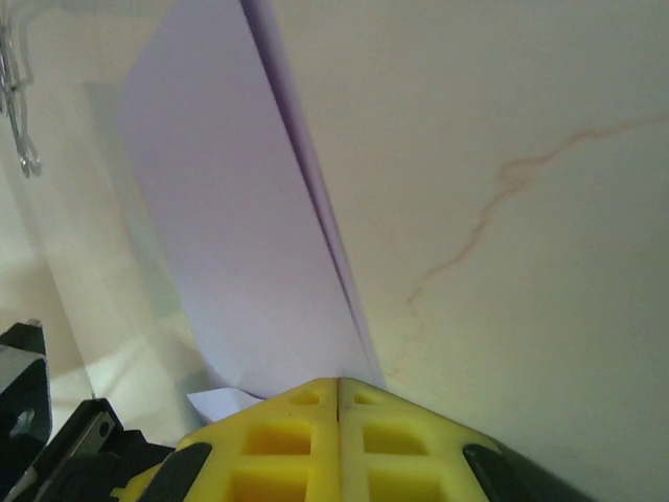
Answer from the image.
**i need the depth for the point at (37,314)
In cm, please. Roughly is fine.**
about 61 cm

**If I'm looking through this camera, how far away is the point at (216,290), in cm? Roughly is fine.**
about 13 cm

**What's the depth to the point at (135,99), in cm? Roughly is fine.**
about 14 cm

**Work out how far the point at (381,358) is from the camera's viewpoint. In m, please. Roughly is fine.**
about 0.08 m

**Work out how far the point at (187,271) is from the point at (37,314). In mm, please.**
about 614 mm

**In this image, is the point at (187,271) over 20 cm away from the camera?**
nope

